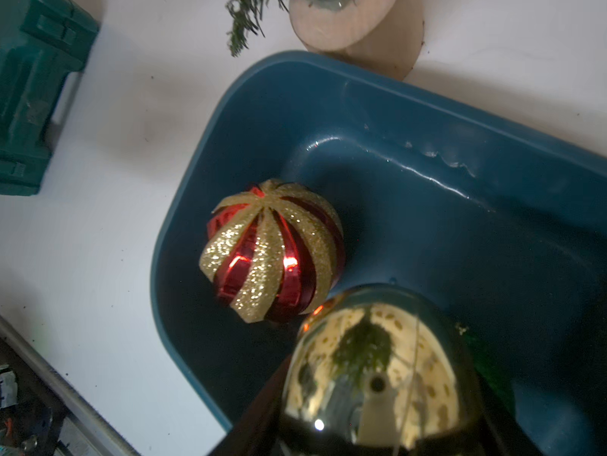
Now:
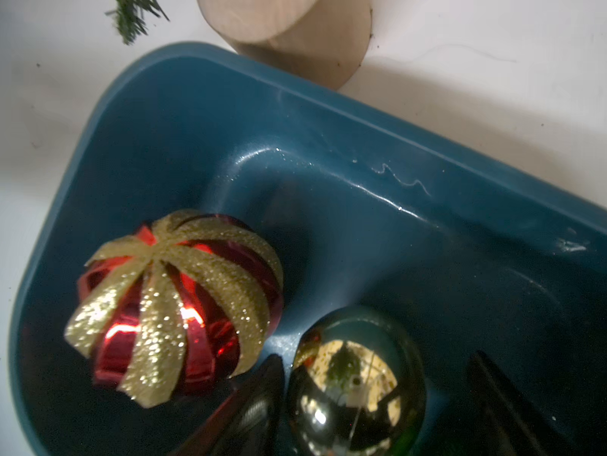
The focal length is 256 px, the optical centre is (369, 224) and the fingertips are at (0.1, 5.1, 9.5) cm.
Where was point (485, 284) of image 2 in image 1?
[521, 253]
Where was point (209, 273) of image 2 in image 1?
[300, 221]
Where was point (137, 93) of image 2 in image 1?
[248, 91]
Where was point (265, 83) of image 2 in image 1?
[346, 79]
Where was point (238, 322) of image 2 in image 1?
[317, 262]
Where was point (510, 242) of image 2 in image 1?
[545, 211]
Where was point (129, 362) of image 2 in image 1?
[244, 282]
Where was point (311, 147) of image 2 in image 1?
[369, 136]
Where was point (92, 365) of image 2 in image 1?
[217, 285]
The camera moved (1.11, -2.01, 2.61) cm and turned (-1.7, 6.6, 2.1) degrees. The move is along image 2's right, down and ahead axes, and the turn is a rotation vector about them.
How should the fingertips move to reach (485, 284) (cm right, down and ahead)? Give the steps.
Match in image 1: (521, 253)
Lens distortion: small
Without the rotation = (521, 253) rotated by (1.7, -6.6, -2.1) degrees = (484, 239)
Parallax in y = 239 − 284 = -45 px
Pixels from centre = 239 − 224 = 15 px
Depth = (focal length × move down − pixels from centre × move ahead) ÷ parallax = (256 × (-2.01) − 15 × 2.61) ÷ (-45) = (-514.56 − 39.15) ÷ (-45) = -553.71 ÷ (-45) = 12.3 cm
Right of the camera ≈ 5.6 cm
Down from the camera ≈ 2.7 cm
From the fingertips = (right, down, depth) − fingertips = (5.6, 2.7, 12.3) − (0.1, 5.1, 9.5) = (5.5, -2.4, 2.8) cm
Between the fingers? no
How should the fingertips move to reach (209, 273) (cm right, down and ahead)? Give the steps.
Match in image 1: (300, 221)
Lens distortion: small
Without the rotation = (300, 221) rotated by (1.7, -6.6, -2.1) degrees = (267, 216)
Parallax in x = 267 − 209 = 58 px
Pixels from centre = 267 − 369 = -102 px
Depth = (focal length × move right − pixels from centre × move ahead) ÷ parallax = (256 × 1.11 − (-102) × 2.61) ÷ 58 = (284.16 − (-266.22)) ÷ 58 = 550.38 ÷ 58 = 9.5 cm
Right of the camera = (x − centre x) × depth ÷ focal length = (209 − 369) × 9.5 ÷ 256 = -5.9 cm
Down from the camera = (y − centre y) × depth ÷ focal length = (273 − 224) × 9.5 ÷ 256 = 1.8 cm
From the fingertips = (right, down, depth) − fingertips = (-5.9, 1.8, 9.5) − (0.1, 5.1, 9.5) = (-6.0, -3.3, 0.0) cm
Between the fingers? no
